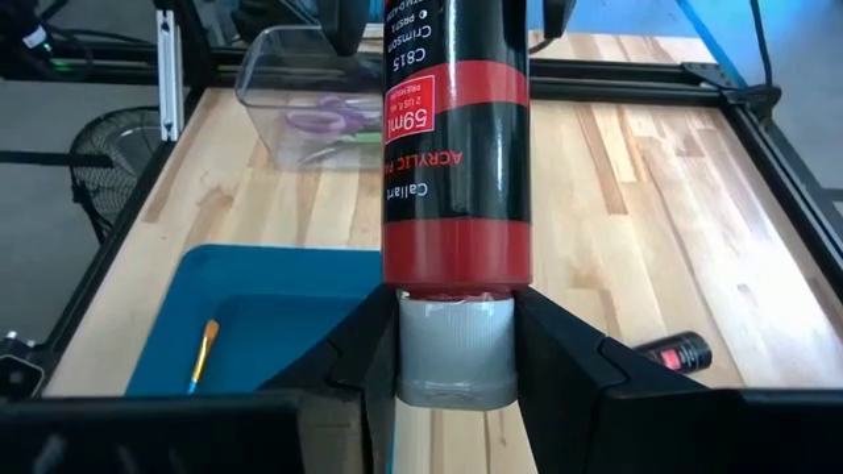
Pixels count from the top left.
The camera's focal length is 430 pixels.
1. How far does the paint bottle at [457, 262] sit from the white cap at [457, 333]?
14 mm
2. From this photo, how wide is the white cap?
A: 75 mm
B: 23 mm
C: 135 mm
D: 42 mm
B: 23 mm
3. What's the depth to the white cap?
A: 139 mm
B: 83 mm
B: 83 mm
